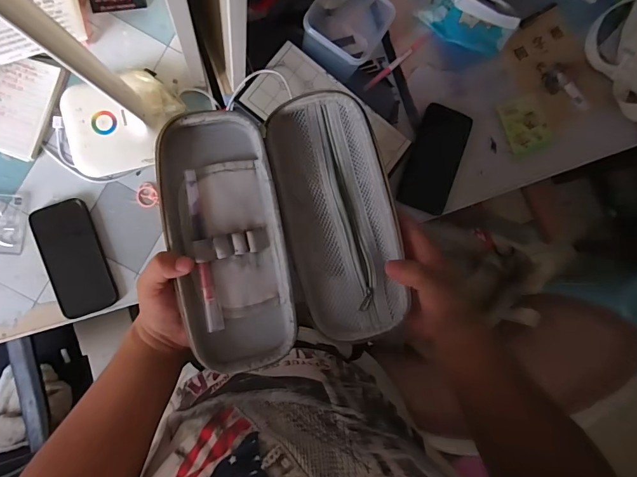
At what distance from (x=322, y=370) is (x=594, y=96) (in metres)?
0.670

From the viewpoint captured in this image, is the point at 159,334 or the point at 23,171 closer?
the point at 159,334

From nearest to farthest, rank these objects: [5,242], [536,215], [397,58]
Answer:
[5,242]
[397,58]
[536,215]

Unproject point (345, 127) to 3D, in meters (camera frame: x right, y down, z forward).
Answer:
(0.024, -0.104, 0.362)

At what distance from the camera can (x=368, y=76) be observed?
0.614 metres

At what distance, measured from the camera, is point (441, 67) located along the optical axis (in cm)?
64.2

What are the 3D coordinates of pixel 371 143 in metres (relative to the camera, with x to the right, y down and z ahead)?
(0.046, -0.085, 0.350)

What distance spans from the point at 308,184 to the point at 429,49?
16.33 inches

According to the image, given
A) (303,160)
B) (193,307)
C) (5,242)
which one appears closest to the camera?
(193,307)

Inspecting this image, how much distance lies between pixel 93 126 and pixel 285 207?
1.100 feet

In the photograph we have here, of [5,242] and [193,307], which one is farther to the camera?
[5,242]

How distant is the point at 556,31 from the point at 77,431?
2.908 ft

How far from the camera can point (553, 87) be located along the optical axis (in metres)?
0.684

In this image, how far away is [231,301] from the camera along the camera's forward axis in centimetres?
33.6

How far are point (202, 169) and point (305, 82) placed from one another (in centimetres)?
28.5

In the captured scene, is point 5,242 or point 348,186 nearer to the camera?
point 348,186

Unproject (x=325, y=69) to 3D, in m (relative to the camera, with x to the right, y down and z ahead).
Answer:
(0.008, -0.245, 0.557)

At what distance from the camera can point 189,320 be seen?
32.1 centimetres

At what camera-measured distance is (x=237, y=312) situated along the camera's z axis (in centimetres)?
33.9

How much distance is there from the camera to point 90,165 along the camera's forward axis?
49.6 cm

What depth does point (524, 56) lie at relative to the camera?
68.0cm

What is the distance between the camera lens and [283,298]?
348 mm

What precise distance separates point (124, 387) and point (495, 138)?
0.640 m
